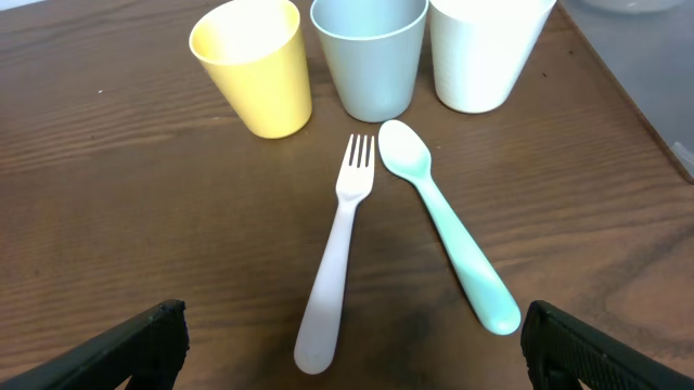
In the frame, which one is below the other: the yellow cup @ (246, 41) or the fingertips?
The fingertips.

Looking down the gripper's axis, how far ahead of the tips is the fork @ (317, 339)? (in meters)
0.069 meters.

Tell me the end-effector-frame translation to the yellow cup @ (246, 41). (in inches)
Left 3.1 inches, up 2.4 inches and forward 8.7 inches.

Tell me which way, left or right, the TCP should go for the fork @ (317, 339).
Left.

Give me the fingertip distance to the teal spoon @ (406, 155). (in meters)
0.174 meters.

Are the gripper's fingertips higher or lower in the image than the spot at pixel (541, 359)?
Higher.

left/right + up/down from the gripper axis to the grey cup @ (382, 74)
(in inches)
Right 0.9 inches and up 1.6 inches.

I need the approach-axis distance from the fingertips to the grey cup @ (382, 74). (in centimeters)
17.8 centimeters.

